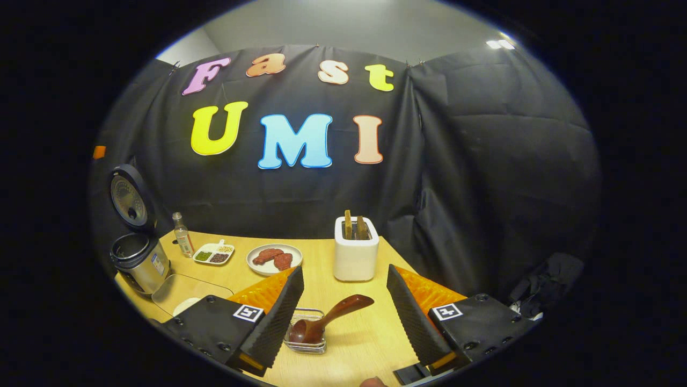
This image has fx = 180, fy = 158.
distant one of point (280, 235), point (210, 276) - Point (280, 235)
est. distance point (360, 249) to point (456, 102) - 92 cm
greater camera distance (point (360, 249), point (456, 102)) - Point (456, 102)
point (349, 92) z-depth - 84 cm
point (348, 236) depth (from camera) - 46 cm
